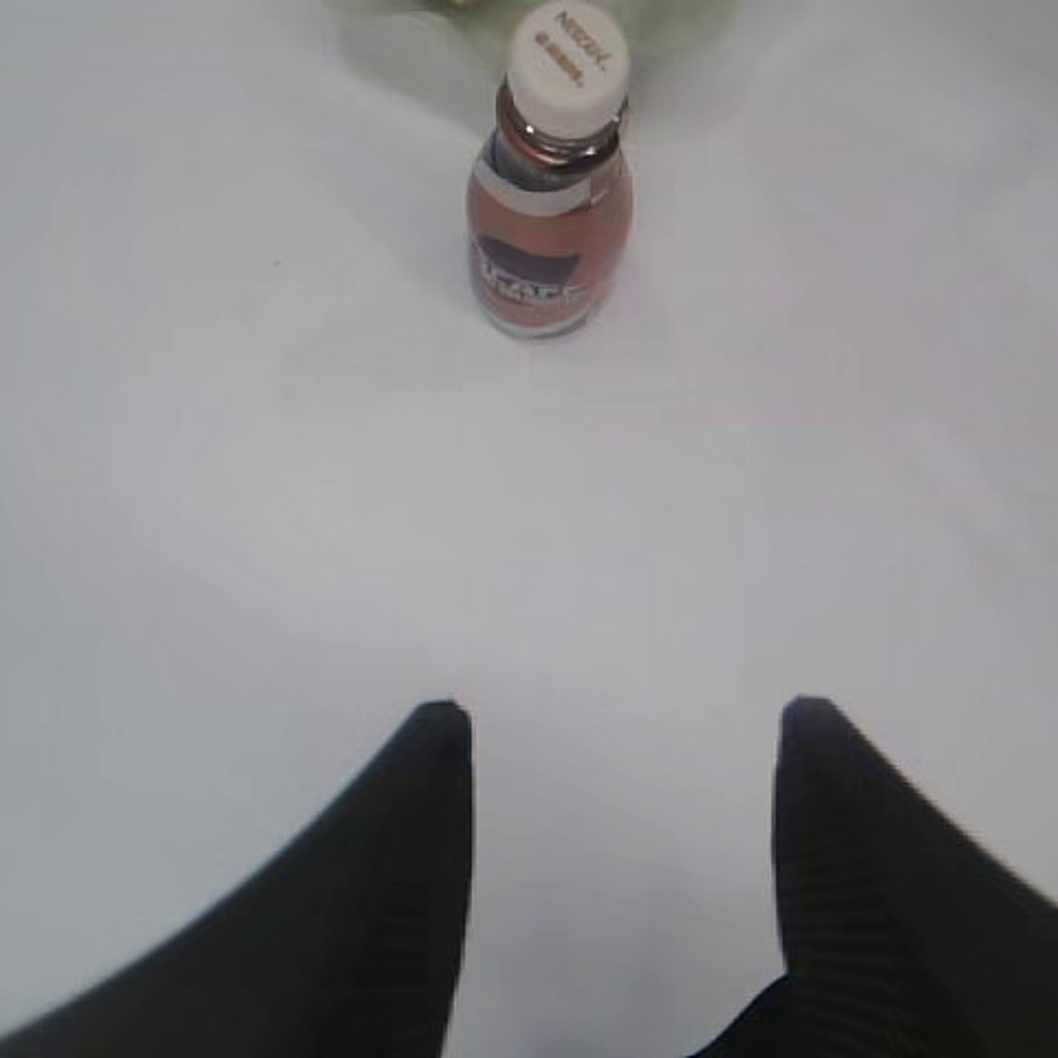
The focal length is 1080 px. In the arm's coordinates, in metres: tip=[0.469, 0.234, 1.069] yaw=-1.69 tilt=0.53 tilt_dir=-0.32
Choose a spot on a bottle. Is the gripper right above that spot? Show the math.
Bottle: pixel (552, 186)
Spot straight below the gripper: (522, 695)
Gap right in the image ≈ 0.002 m
Gap up in the image ≈ 0.152 m
Image right, in the arm's axes = (cos(yaw), sin(yaw)) = (cos(-1.69), sin(-1.69)) = (-0.119, -0.993)
Image up, in the arm's axes = (-sin(yaw), cos(yaw)) = (0.993, -0.119)
Move = gap right · image right + gap up · image up = 0.002 · (-0.119, -0.993) + 0.152 · (0.993, -0.119) = (0.151, -0.020) m
Goal = tip + move = (0.469, 0.234) + (0.151, -0.020) = (0.620, 0.214) m
Length of the move = √(0.151² + (-0.020)²) = 0.152 m
Lined up (within 0.02 m)? 0.152 ≥ 0.02, so no
